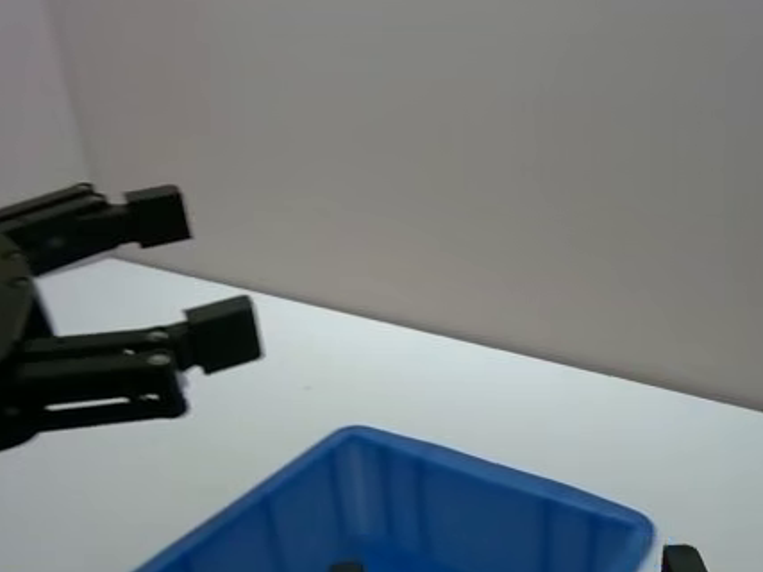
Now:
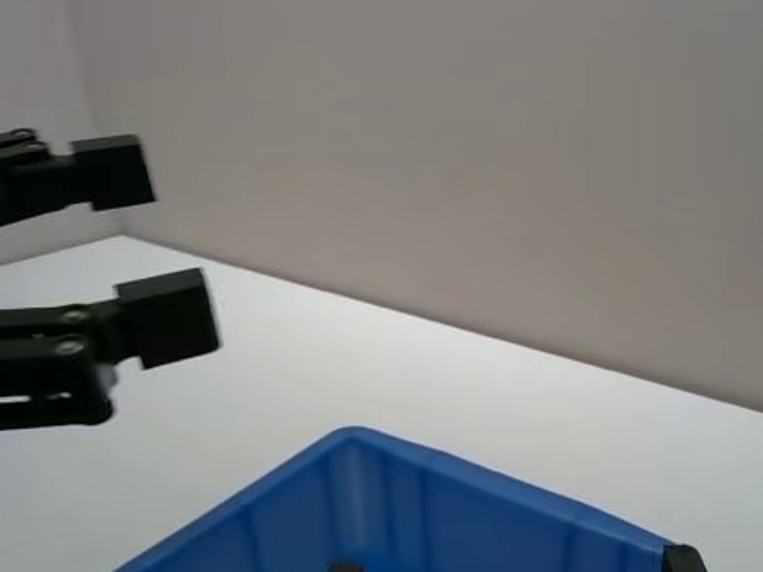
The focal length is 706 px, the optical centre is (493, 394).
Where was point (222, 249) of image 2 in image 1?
[213, 267]
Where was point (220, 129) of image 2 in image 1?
[210, 155]
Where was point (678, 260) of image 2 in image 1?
[640, 265]
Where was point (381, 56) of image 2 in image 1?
[361, 86]
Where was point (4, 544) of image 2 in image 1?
[36, 546]
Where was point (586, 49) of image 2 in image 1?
[550, 78]
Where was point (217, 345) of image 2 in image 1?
[259, 355]
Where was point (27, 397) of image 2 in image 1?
[126, 399]
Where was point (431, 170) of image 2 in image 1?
[411, 190]
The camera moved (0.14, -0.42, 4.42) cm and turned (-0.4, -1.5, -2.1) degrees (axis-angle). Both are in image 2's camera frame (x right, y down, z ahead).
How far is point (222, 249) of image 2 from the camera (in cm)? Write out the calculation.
Same point in image 1: (213, 267)
Lens distortion: small
With the camera's turn undone = (213, 267) rotated by (0.4, 1.5, 2.1) degrees = (239, 253)
Shift in x = 239 − 222 = 17 px
Pixels from centre = 239 − 493 = -254 px
Depth = (focal length × move right − pixels from centre × move ahead) ÷ shift = (706 × 0.14 − (-254) × 4.42) ÷ 17 = (98.84 − (-1122.68)) ÷ 17 = 1221.52 ÷ 17 = 71.9 cm
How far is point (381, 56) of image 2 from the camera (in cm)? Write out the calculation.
Same point in image 1: (361, 86)
Lens distortion: small
With the camera's turn undone = (361, 86) rotated by (0.4, 1.5, 2.1) degrees = (391, 77)
Shift in y = 77 − 56 = 21 px
Pixels from centre = 77 − 394 = -317 px
Depth = (focal length × move down − pixels from centre × move ahead) ÷ shift = (706 × (-0.42) − (-317) × 4.42) ÷ 21 = (-296.52 − (-1401.14)) ÷ 21 = 1104.62 ÷ 21 = 52.6 cm
